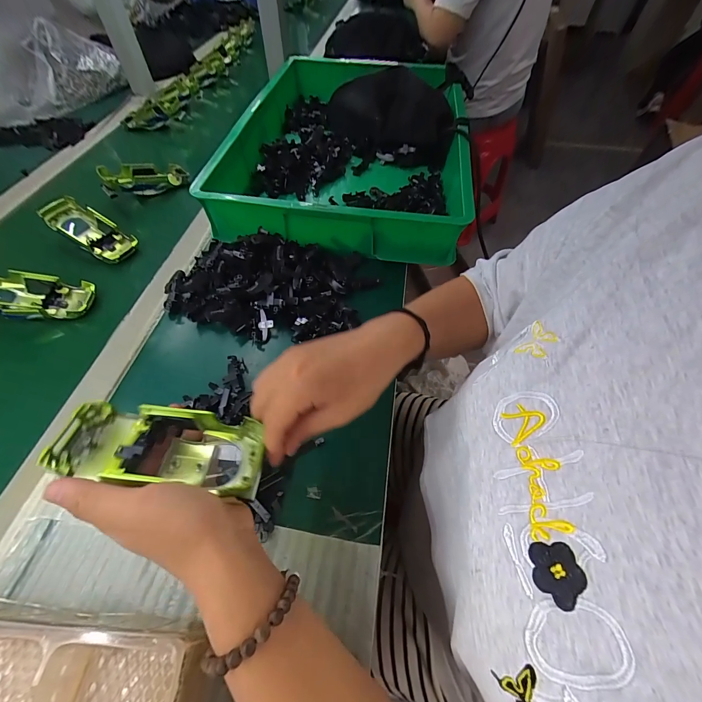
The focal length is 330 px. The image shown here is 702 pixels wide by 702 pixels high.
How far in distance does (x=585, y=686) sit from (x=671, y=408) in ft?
0.403

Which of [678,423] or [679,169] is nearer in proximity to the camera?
[678,423]

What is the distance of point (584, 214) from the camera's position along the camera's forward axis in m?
0.253

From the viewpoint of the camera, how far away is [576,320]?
20.5 centimetres

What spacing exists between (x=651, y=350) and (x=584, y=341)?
3.5 centimetres

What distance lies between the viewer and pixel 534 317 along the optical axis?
0.277 meters

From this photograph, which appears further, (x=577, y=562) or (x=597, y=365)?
(x=597, y=365)

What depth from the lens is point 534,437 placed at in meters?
0.202

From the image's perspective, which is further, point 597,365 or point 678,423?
point 597,365

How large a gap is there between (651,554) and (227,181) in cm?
62.8

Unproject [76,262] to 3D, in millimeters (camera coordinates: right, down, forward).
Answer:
(-379, -122, 455)

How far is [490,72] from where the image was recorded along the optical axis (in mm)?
1135

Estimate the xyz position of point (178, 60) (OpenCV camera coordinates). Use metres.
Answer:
(-0.474, -0.800, 0.909)

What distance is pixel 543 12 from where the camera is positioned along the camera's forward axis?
1.065 metres

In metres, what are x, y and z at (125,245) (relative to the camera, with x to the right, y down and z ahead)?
(-0.331, -0.155, 0.484)

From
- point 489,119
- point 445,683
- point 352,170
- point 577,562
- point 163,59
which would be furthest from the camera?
point 489,119

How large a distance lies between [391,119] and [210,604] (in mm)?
725

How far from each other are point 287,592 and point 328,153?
2.052 ft

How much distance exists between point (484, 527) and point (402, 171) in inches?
23.56

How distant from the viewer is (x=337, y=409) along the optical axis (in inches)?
9.30

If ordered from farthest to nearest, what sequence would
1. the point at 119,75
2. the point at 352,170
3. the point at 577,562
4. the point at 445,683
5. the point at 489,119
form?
the point at 489,119 > the point at 119,75 > the point at 352,170 > the point at 445,683 > the point at 577,562

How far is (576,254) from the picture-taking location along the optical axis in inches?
9.53

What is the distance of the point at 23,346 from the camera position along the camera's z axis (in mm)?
609
